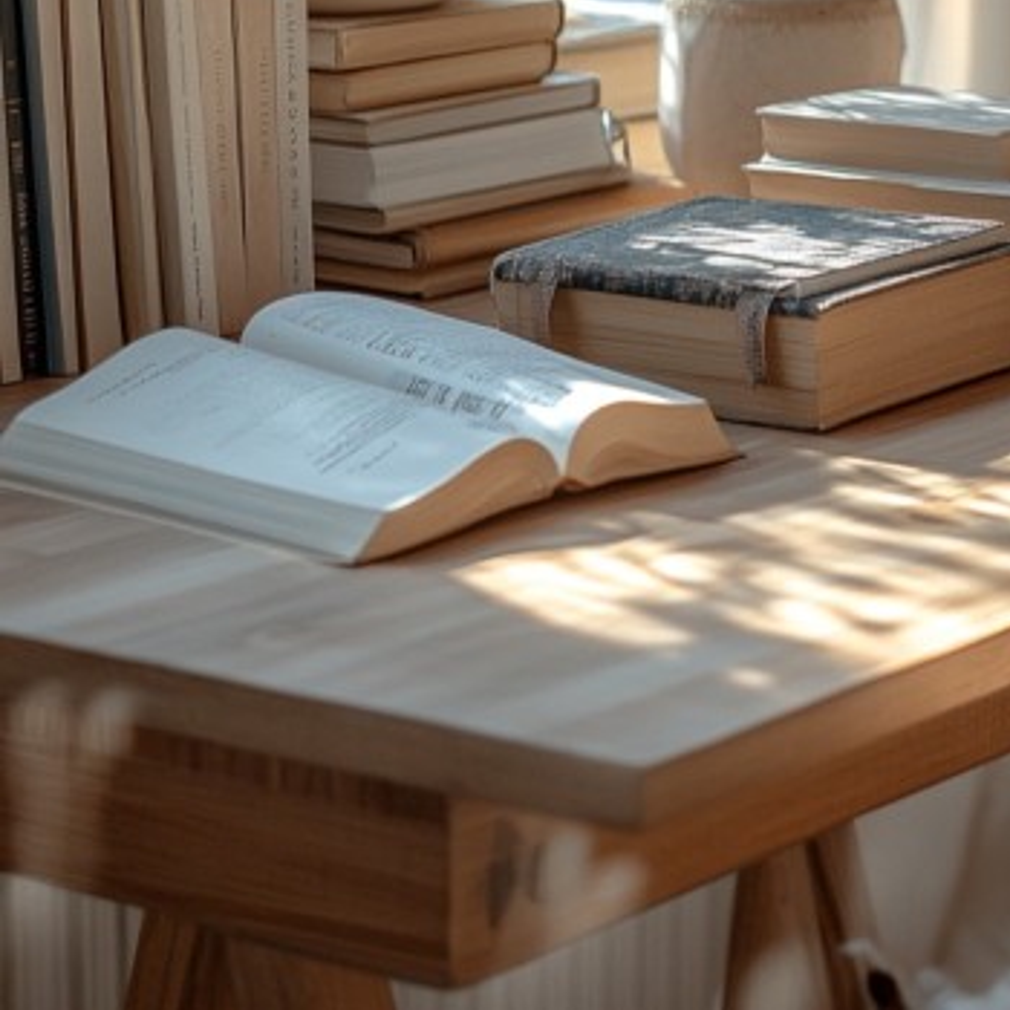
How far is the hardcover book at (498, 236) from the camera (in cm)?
278.9
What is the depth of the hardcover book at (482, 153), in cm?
280.3
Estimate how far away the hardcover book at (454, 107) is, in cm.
281.1
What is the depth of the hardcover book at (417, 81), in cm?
281.1
